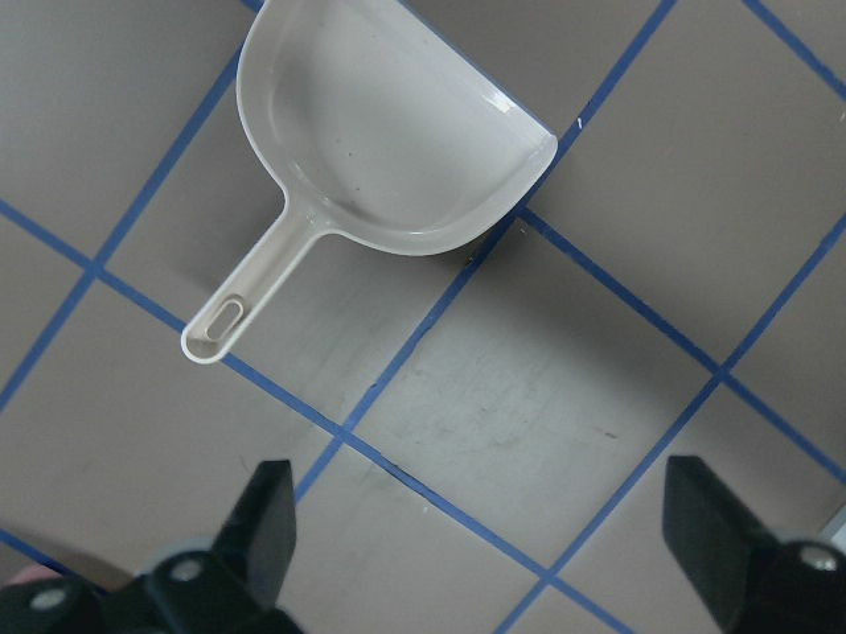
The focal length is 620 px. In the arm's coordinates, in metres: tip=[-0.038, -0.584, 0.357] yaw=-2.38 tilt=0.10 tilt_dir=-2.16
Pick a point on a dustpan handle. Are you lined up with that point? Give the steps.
Dustpan handle: pixel (251, 284)
Going straight down, the gripper lands at: (415, 284)
Offset right in the picture ≈ -0.114 m
Offset up in the picture ≈ 0.014 m
Picture right, in the arm's axes = (cos(yaw), sin(yaw)) = (cos(-2.38), sin(-2.38)) = (-0.724, -0.690)
Picture up, in the arm's axes = (-sin(yaw), cos(yaw)) = (0.690, -0.724)
Move = offset right × picture right + offset up × picture up = -0.114 × (-0.724, -0.690) + 0.014 × (0.690, -0.724) = (0.092, 0.069) m
New position = tip + move = (-0.038, -0.584) + (0.092, 0.069) = (0.054, -0.515) m
Length of the move = √(0.092² + 0.069²) = 0.115 m
Lined up (within 0.02 m)? 0.115 ≥ 0.02, so no
